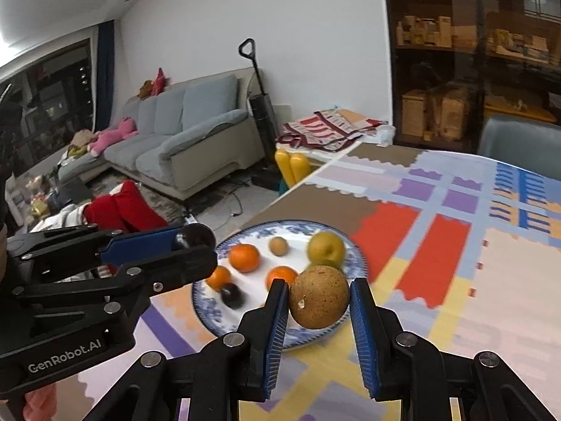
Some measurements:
**To nest the small dark fruit at (232,295) onto the round brown fruit at (318,293), which horizontal direction must the small dark fruit at (232,295) move as the camera sees it: right or left?**
right

**To crop this photo so the round brown fruit at (318,293) is cut out but the small dark fruit at (232,295) stays in, which side should be trimmed: right or left?**
right

